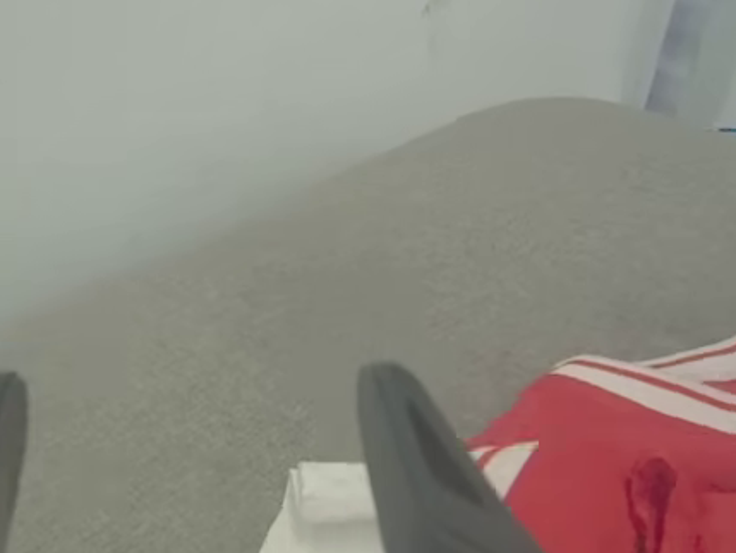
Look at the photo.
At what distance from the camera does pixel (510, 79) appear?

90.5 centimetres

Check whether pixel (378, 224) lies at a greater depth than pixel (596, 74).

No

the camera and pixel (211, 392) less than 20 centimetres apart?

No

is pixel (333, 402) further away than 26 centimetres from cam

Yes

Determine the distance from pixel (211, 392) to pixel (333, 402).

5.2 centimetres

